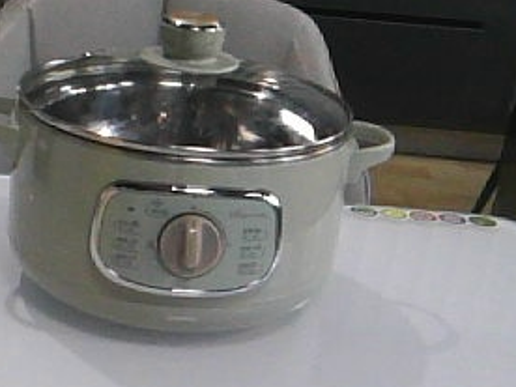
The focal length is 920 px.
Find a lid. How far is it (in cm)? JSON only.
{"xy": [243, 113], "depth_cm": 61.3}
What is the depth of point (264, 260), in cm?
58.9
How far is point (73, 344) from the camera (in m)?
0.618
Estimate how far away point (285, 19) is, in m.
0.997
